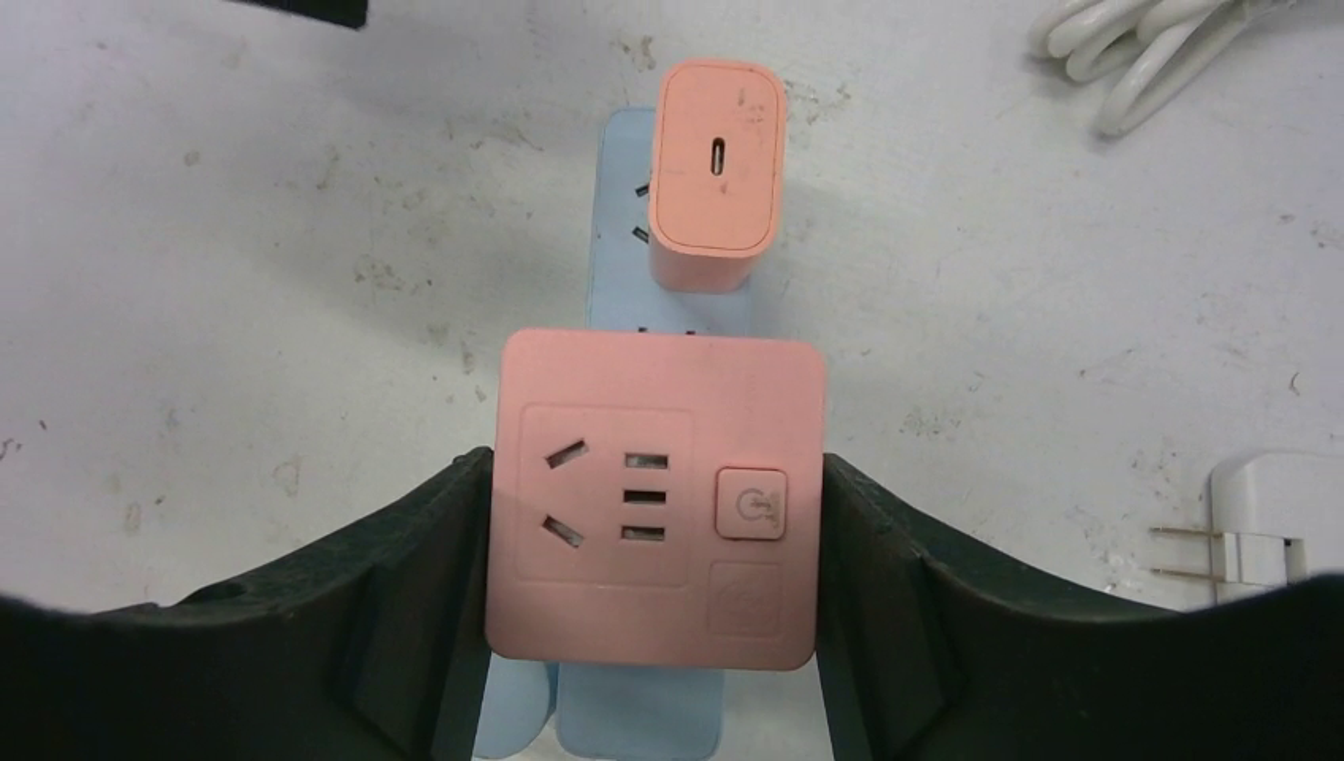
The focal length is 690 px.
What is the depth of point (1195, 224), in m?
0.236
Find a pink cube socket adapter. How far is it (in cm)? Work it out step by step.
Position in the image: (655, 506)
Opposite edges: (648, 665), (664, 335)
Size in the image = sqrt((664 - 648)^2 + (665 - 335)^2) = 330 px
Physical size ≈ 5.8 cm
Depth = focal length * physical size / size in the image = 690 * 5.8 / 330 = 12.1 cm
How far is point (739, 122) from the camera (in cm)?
14.2
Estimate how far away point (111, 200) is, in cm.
27.8
